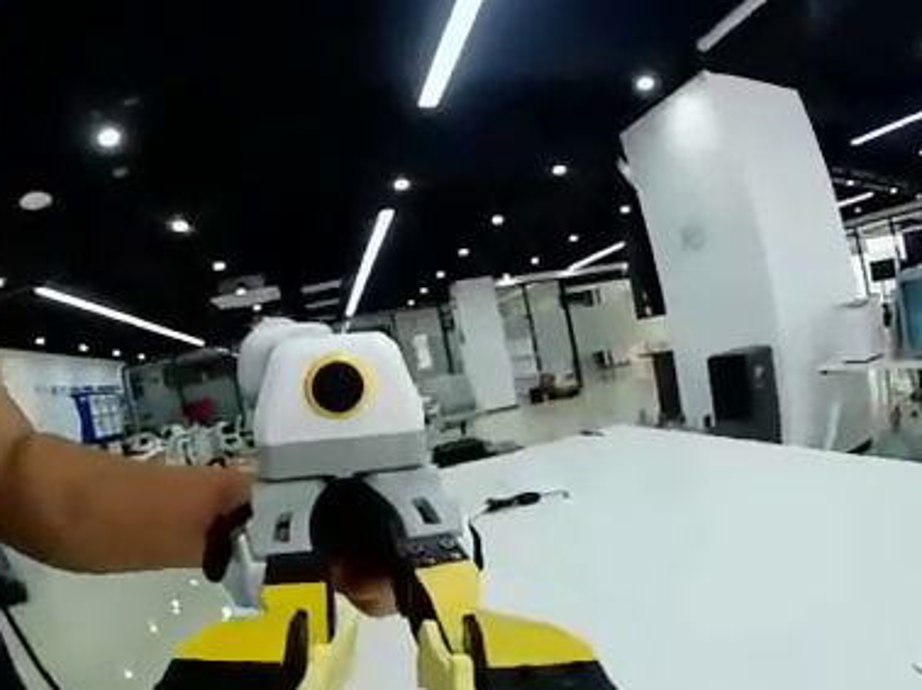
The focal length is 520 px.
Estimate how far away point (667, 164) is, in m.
2.79
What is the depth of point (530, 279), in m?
5.22
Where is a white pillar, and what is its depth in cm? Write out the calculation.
Position in the image: (476, 308)
Edge pixels: (471, 281), (496, 408)
Apparent span = sqrt((496 - 471)**2 + (408 - 281)**2) = 129 px
Physical span ~ 136.2 cm
Distance = focal length * physical span / apparent span = 520 * 136.2 / 129 = 549.0 cm
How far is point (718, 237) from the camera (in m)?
2.53
